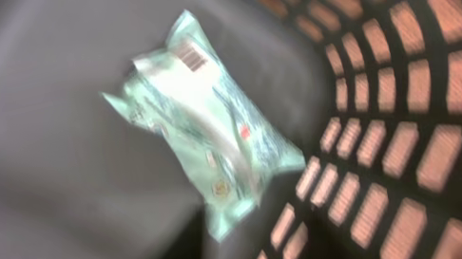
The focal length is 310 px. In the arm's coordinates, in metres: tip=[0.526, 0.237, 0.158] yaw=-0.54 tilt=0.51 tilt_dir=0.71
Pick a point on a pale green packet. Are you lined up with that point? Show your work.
Pale green packet: at (183, 101)
Going straight down, the gripper lands at: (221, 168)
Gap right in the image ≈ -0.023 m
Gap up in the image ≈ 0.042 m
Image right, in the arm's axes = (cos(yaw), sin(yaw)) = (cos(-0.54), sin(-0.54)) = (0.858, -0.514)
Image up, in the arm's axes = (-sin(yaw), cos(yaw)) = (0.514, 0.858)
Move = gap right × image right + gap up × image up = -0.023 × (0.858, -0.514) + 0.042 × (0.514, 0.858) = (0.002, 0.048) m
Target = tip + move = (0.526, 0.237) + (0.002, 0.048) = (0.528, 0.285) m
Length of the move = √(0.002² + 0.048²) = 0.048 m
Lined up (within 0.02 m)? 0.048 ≥ 0.02, so no
